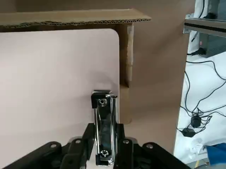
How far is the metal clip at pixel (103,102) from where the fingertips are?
Distance is 1.3 inches.
